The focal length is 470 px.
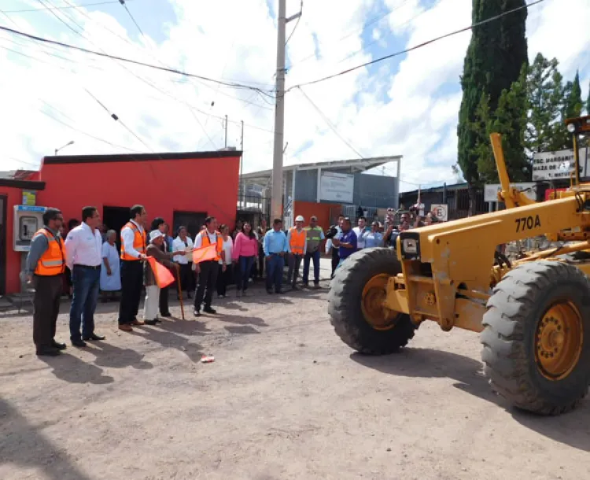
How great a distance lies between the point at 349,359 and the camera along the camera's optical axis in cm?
581

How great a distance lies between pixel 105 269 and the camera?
9.84m

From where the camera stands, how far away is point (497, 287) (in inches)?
165

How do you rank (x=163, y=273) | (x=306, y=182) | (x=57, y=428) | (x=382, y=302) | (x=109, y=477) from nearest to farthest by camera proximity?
(x=109, y=477)
(x=57, y=428)
(x=382, y=302)
(x=163, y=273)
(x=306, y=182)

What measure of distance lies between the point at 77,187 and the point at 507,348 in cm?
999

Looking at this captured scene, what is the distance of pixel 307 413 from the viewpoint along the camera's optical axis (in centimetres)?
414

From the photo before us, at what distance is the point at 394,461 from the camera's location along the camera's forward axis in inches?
132

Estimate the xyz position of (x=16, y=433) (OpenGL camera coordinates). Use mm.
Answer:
(-2193, -1529, -3723)

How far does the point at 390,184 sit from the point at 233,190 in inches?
756

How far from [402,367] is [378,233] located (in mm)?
6728

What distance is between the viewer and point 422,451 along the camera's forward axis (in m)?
3.51

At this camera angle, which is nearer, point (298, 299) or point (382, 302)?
point (382, 302)

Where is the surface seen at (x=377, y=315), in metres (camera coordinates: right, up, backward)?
(1.04, -0.95, -5.94)

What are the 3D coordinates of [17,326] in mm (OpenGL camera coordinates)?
(-4383, -1362, -7461)

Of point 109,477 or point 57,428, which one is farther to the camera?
point 57,428

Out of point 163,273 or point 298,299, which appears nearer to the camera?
point 163,273

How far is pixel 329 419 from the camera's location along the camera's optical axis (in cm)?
403

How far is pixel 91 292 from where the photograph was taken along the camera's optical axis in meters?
6.57

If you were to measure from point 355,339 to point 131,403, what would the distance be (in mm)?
2641

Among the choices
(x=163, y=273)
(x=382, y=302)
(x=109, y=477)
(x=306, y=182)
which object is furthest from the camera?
(x=306, y=182)

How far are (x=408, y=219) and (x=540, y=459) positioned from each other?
7564 mm

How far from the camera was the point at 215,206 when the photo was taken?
12719 millimetres

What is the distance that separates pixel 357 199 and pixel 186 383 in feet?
82.4
